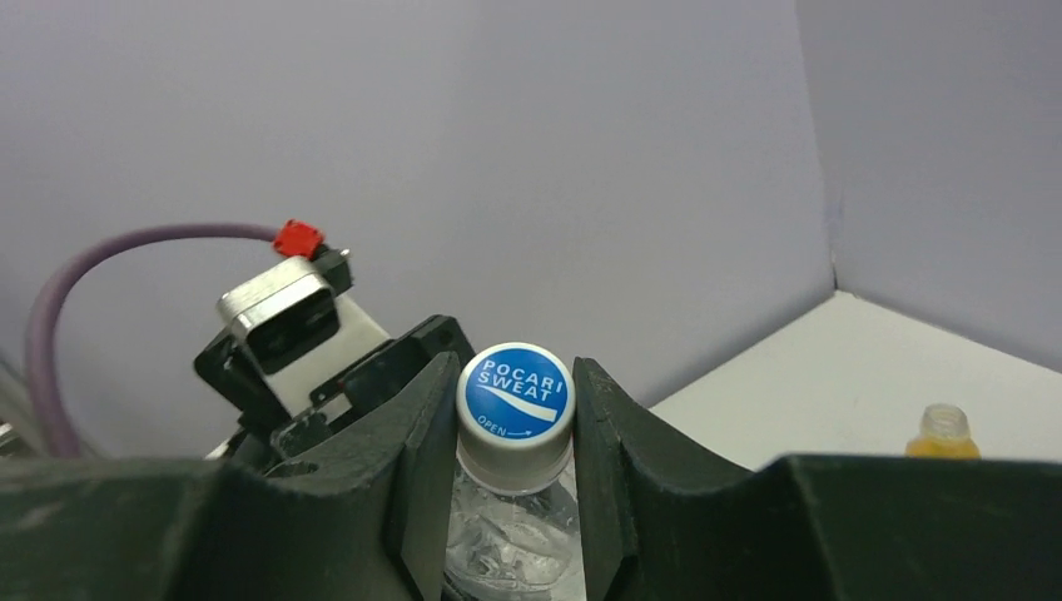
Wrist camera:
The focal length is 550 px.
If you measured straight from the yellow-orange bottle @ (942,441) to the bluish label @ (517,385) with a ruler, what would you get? Roughly 44.1 centimeters.
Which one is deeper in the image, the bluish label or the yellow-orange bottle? The yellow-orange bottle.
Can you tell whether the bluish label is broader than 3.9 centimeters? Nope.
